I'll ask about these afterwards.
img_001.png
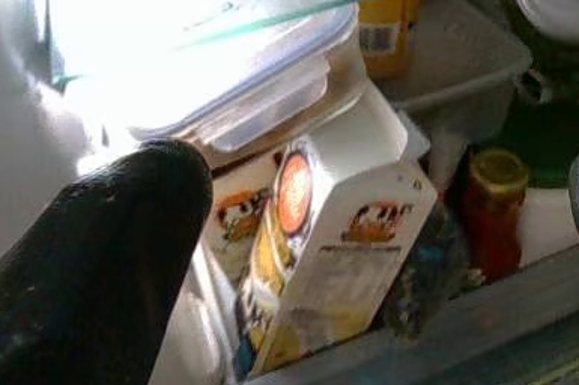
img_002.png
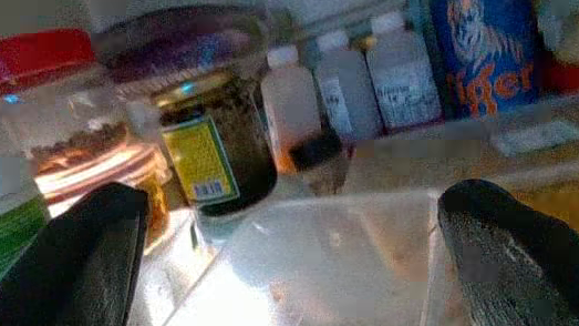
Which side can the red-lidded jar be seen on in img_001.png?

right

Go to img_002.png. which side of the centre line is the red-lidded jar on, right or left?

left

